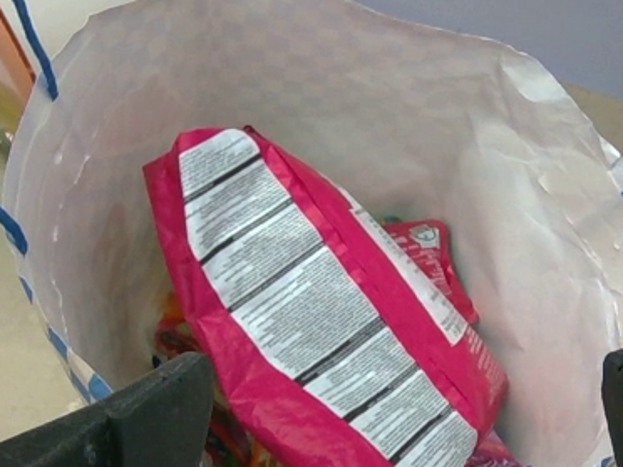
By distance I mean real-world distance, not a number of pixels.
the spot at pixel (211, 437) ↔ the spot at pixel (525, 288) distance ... 0.217 metres
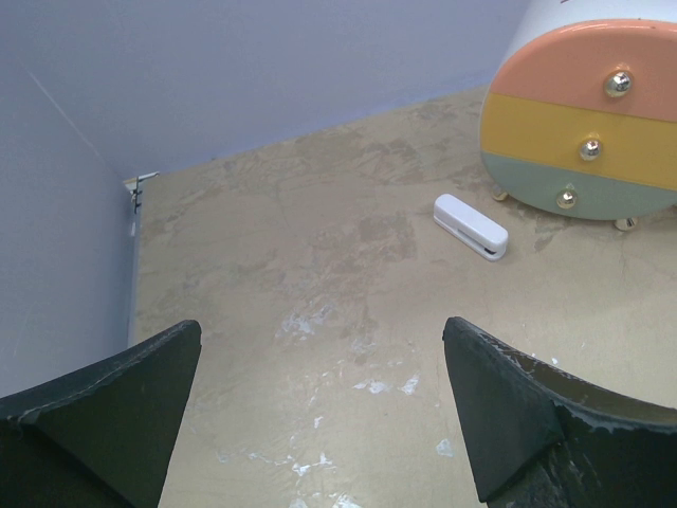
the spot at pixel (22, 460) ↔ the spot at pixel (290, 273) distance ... 0.489 metres
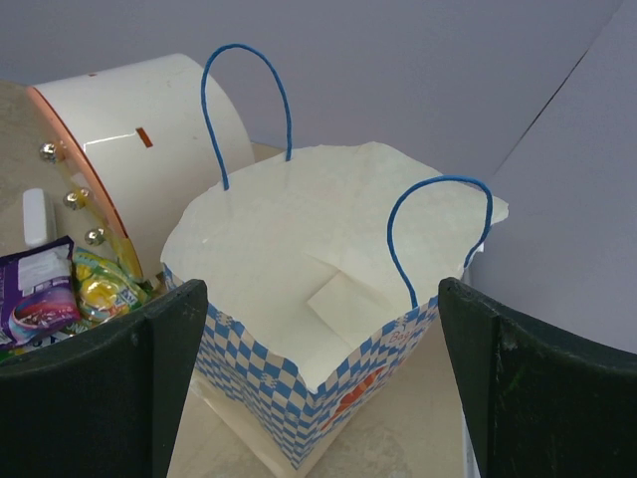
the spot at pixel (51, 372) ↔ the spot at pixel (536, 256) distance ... 0.592 metres
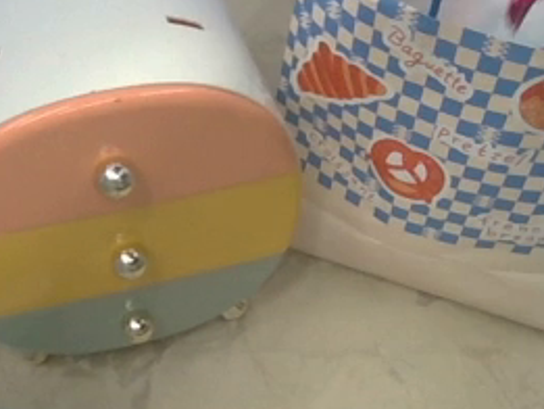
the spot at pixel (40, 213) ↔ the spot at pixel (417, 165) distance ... 0.231 metres
